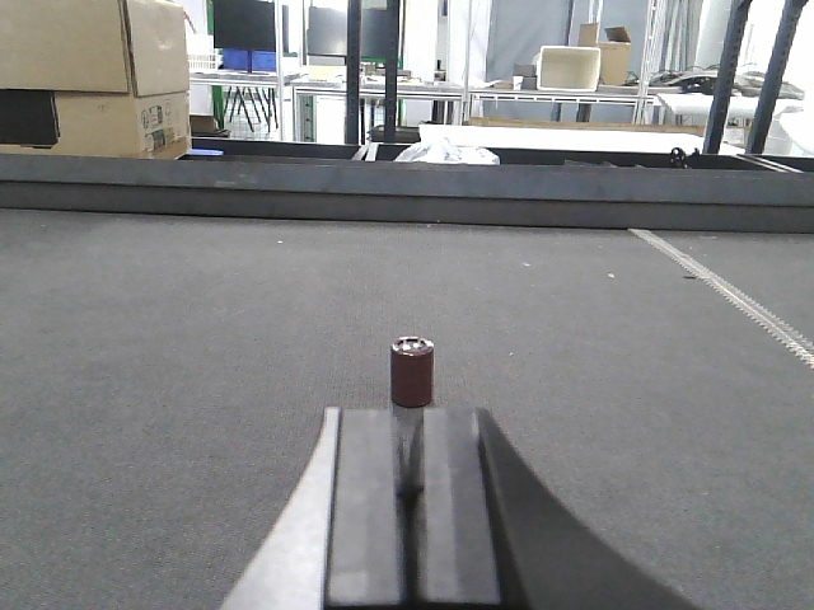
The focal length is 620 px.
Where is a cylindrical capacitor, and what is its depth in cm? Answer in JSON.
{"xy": [410, 371], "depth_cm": 43.3}
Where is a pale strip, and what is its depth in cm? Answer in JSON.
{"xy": [725, 292], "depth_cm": 67.3}
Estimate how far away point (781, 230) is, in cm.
90.1
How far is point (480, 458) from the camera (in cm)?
9.6
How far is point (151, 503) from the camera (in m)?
0.335
